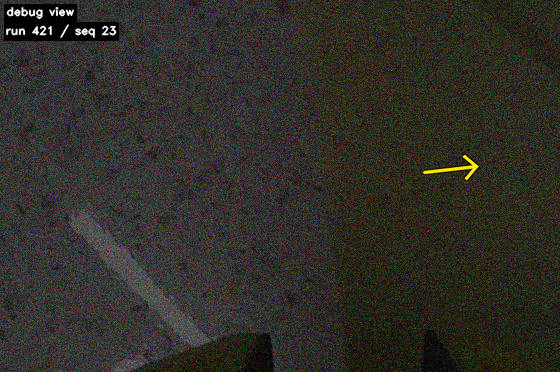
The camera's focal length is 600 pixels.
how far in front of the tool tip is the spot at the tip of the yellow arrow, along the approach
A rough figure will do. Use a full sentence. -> The along-axis distance from the fingertips to the spot at the tip of the yellow arrow works out to 4 cm.
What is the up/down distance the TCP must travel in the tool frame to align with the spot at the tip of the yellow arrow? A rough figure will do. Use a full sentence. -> To bring the jaws onto the spot at the tip of the yellow arrow vertically in the wrist view, the gripper should travel 1 cm up.
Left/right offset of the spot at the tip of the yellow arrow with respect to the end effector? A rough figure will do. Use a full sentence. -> The left/right gap between the gripper fingers and the spot at the tip of the yellow arrow measures 3 cm right.
